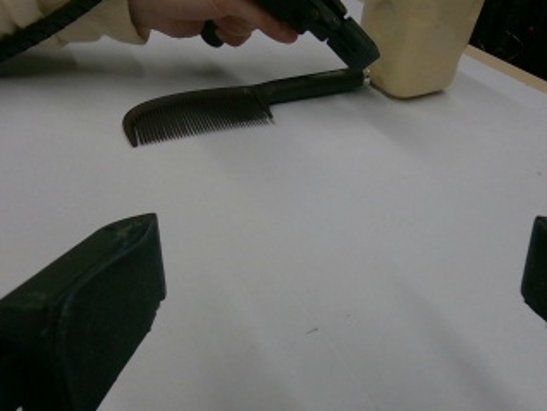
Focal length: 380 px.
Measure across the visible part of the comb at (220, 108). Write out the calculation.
True size ≈ 21.4 cm
Endpoints: (122, 126), (366, 83)
Apparent size = sqrt((366 - 122)^2 + (126 - 83)^2) = 248 px
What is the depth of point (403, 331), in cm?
17.5
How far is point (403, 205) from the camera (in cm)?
24.1
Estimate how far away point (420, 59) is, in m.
0.321
